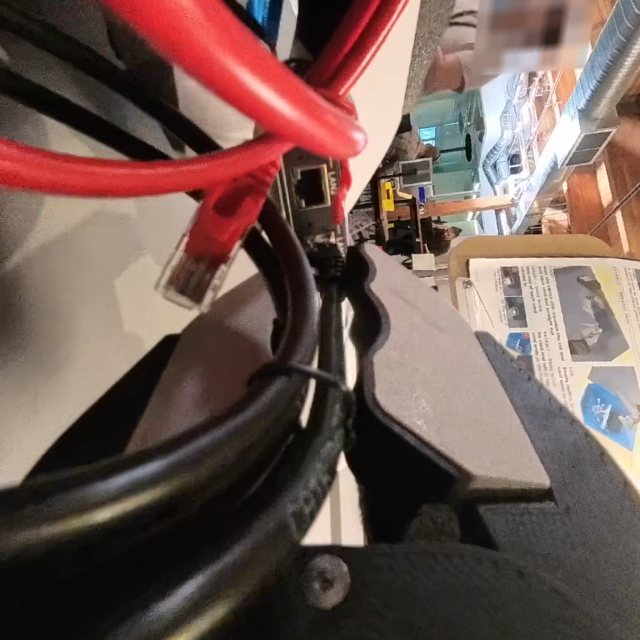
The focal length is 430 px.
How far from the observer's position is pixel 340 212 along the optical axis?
0.122 meters

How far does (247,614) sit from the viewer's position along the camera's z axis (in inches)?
1.99

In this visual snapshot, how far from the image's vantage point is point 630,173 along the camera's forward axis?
4212mm

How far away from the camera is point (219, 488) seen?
5.9cm

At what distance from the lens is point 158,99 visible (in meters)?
0.109

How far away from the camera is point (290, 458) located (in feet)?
0.220

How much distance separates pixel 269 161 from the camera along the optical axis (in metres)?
0.086

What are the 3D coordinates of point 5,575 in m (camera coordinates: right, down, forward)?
(-0.027, 0.022, 0.040)

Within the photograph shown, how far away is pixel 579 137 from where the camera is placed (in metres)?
3.786

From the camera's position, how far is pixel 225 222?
0.276ft
